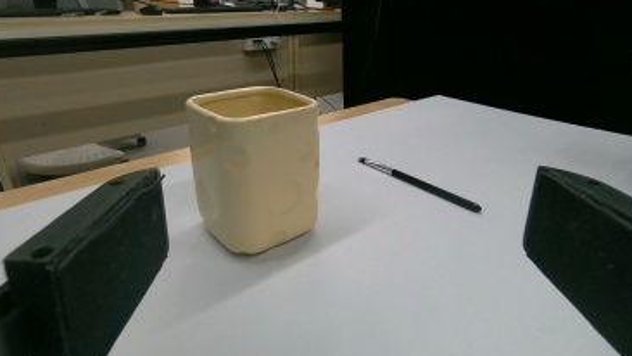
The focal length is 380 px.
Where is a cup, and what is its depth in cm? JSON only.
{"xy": [252, 166], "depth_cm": 24.6}
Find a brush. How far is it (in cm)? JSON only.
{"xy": [422, 185], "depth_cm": 38.0}
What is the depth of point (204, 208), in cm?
29.4
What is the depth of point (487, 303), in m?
0.236
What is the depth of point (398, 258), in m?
0.279
